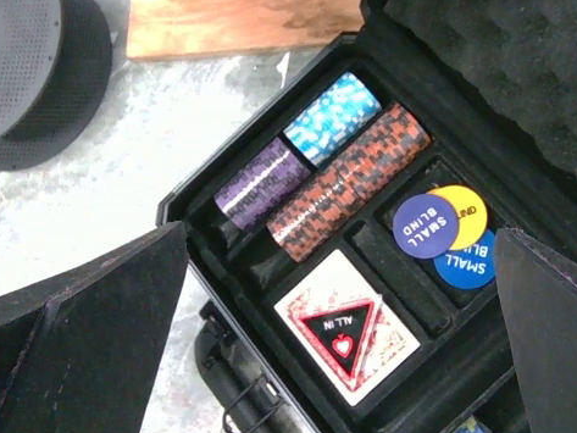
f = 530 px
What would the roll @ (345, 106) measure tip to tip, in cm?
6.8 centimeters.
Does the roll @ (345, 106) measure wider than 6 centimeters across?
No.
How far away does the black case sit from the point where this was shot, in cm?
37.2 centimeters.
